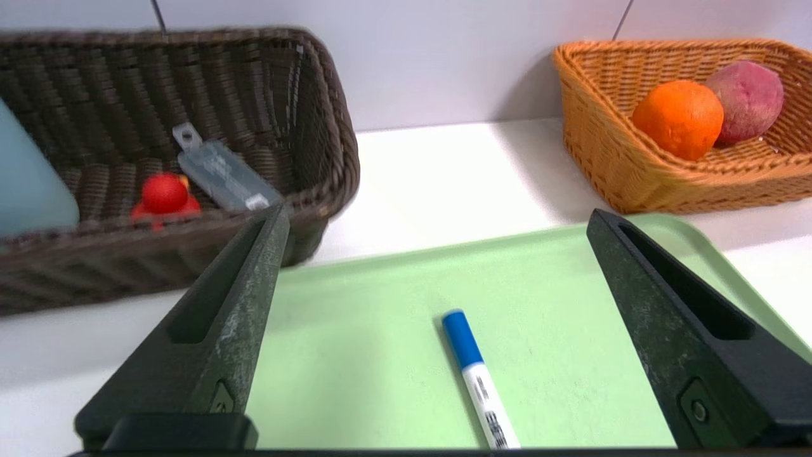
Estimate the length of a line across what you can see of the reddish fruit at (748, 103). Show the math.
True span ≈ 7.8 cm
Opposite edges: (738, 61), (756, 138)
Apparent span = √((756 − 738)² + (138 − 61)²) = 79 px
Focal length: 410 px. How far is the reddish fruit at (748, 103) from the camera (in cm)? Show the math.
Depth = focal length × true span ÷ apparent span = 410 × 7.8 ÷ 79 = 40.5 cm
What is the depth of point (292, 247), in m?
0.264
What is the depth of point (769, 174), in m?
0.304
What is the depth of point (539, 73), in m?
0.423
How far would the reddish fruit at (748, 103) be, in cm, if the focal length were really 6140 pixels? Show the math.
Depth = focal length × true span ÷ apparent span = 6140 × 7.8 ÷ 79 = 606.2 cm
